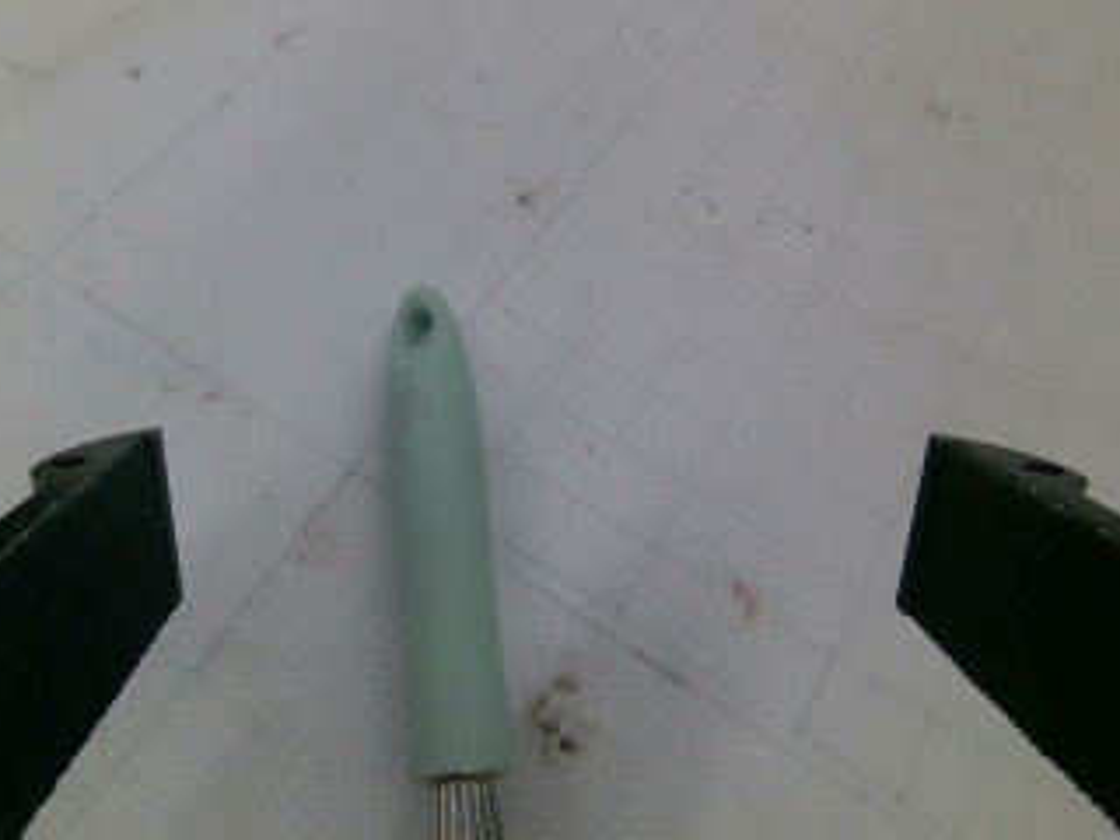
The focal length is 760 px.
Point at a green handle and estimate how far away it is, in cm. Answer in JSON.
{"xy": [439, 456], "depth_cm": 18.7}
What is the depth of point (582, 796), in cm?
17.1
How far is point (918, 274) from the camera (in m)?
0.230
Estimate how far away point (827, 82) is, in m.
0.267
